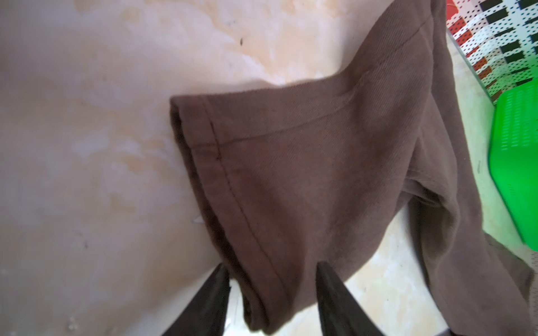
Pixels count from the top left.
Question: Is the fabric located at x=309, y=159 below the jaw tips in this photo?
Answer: no

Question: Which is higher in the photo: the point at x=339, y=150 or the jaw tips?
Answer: the point at x=339, y=150

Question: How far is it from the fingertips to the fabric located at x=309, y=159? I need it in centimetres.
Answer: 6.7 centimetres

